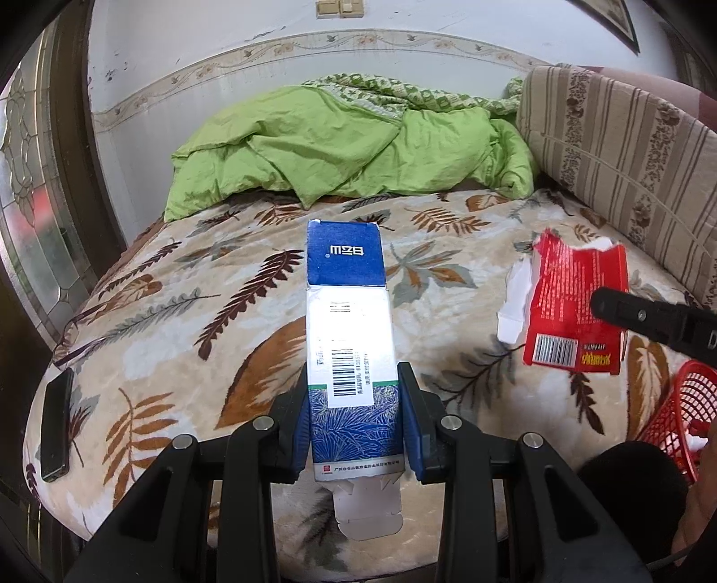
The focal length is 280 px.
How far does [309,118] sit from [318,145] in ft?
0.292

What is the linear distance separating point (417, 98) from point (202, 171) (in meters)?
0.689

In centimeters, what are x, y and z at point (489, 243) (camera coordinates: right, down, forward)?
(21.6, -9.1, 40.9)

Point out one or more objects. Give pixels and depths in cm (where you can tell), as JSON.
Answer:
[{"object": "leaf-patterned bed", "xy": [224, 323], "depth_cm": 29.3}, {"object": "crumpled green quilt", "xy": [350, 139], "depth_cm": 59.9}, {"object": "black phone", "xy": [56, 424]}, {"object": "striped cushion", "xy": [628, 153]}]

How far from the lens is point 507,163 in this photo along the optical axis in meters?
0.614

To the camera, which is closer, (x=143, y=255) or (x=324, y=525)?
(x=324, y=525)

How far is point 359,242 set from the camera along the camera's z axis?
121mm

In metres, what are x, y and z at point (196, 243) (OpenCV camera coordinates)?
(-0.345, -0.119, 0.510)

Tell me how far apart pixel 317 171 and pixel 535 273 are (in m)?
0.556

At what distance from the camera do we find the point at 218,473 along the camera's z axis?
62mm

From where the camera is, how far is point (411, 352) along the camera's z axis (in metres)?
0.243

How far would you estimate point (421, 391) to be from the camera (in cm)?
9.6

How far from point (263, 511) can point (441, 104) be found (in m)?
0.978

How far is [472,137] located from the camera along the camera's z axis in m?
0.613

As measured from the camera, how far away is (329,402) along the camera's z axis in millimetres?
94

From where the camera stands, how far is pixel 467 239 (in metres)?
0.422

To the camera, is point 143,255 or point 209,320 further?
point 143,255

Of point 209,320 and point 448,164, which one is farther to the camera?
point 448,164
